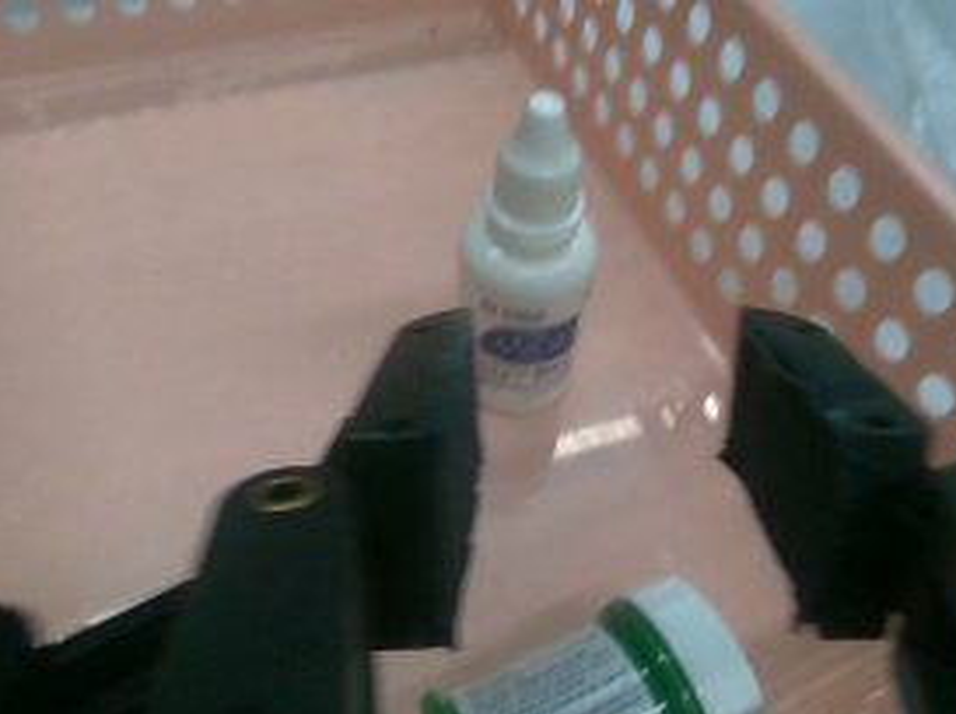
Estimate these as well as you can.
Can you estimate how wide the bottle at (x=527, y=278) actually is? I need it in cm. 2.9 cm
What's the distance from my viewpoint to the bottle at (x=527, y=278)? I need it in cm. 15.8 cm
